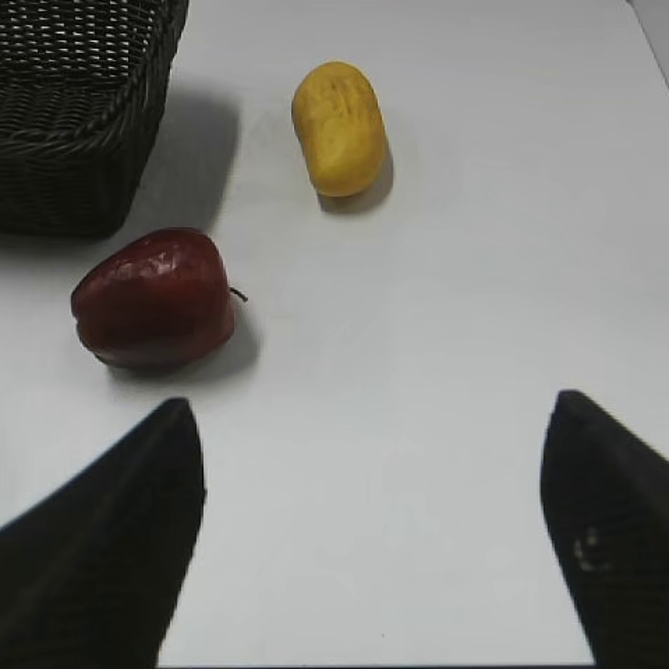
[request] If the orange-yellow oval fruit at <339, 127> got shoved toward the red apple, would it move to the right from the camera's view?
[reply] No
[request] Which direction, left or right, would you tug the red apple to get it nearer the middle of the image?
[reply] Right
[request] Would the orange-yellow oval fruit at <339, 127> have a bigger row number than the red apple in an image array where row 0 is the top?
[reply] No
